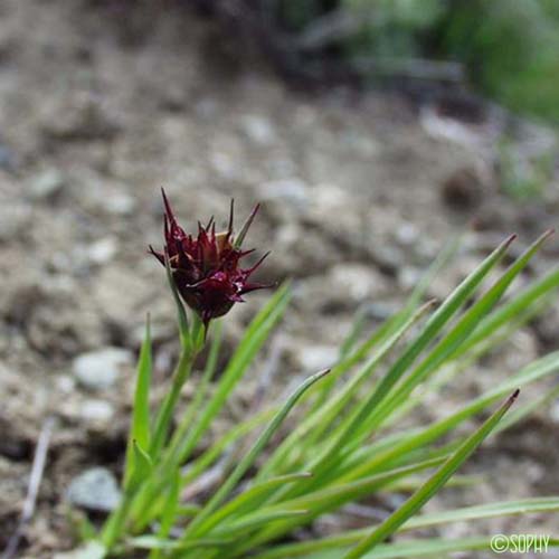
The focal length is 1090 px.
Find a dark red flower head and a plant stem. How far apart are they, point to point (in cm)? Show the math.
Dark red flower head: at (208, 264), depth ≈ 15.1 cm
Plant stem: at (171, 401), depth ≈ 17.0 cm
Gap across the image ≈ 2.2 cm
Depth gap = 17.0 − 15.1 = 1.9 cm
Total distance = √(gap across the image² + depth gap²) = √(2.2² + 1.9²) = 2.9 cm
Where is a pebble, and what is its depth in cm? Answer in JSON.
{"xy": [100, 367], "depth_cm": 22.9}
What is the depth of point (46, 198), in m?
0.271
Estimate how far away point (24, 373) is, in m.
0.221
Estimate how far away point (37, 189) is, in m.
0.272
